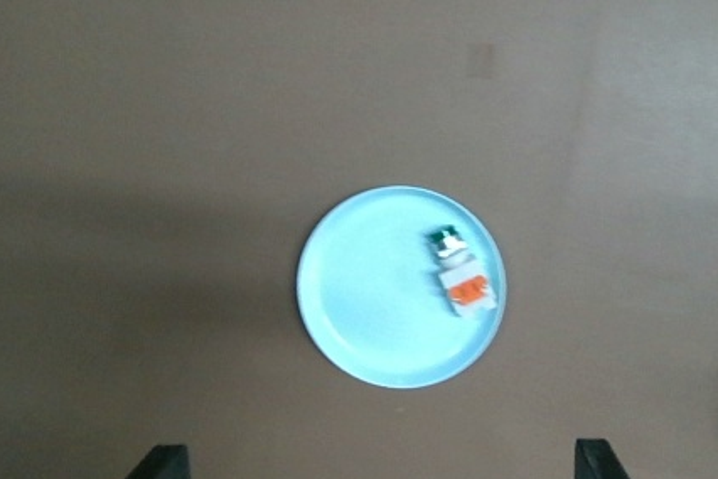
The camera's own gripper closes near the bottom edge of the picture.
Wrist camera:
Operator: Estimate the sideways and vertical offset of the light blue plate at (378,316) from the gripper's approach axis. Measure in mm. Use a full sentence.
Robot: To center the light blue plate at (378,316) on the tool axis, the gripper moves 36 millimetres to the left and 74 millimetres down.
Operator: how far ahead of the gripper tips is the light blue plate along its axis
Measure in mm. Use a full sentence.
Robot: The gripper's remaining advance to be level with the light blue plate is 431 millimetres.
